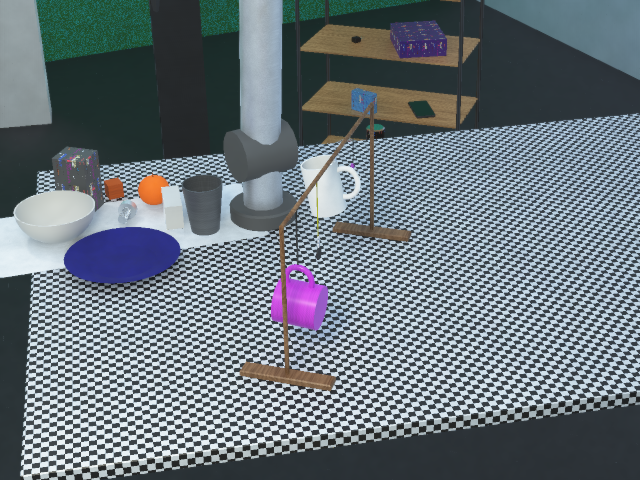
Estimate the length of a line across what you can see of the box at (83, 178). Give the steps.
Actual size ≈ 9.4 cm
Endpoints: (55, 182), (100, 177)
Size in pixels = √((100 - 55)² + (182 - 177)²) = 45 px
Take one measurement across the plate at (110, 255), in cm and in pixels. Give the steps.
Actual size ≈ 22.7 cm
Endpoints: (65, 255), (179, 255)
Size in pixels = 179 - 65 = 114 px
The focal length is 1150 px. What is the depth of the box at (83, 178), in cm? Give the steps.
Distance = focal length · actual size / size in pixels = 1150 · 9.4 / 45 = 240.2 cm
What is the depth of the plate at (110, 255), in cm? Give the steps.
Distance = focal length · actual size / size in pixels = 1150 · 22.7 / 114 = 229.0 cm
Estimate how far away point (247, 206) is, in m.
2.402
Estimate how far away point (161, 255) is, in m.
2.286
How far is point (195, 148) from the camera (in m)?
4.436
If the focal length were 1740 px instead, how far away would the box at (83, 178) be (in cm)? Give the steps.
Distance = focal length · actual size / size in pixels = 1740 · 9.4 / 45 = 363.5 cm
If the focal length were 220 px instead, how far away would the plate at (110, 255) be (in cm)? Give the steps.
Distance = focal length · actual size / size in pixels = 220 · 22.7 / 114 = 43.8 cm
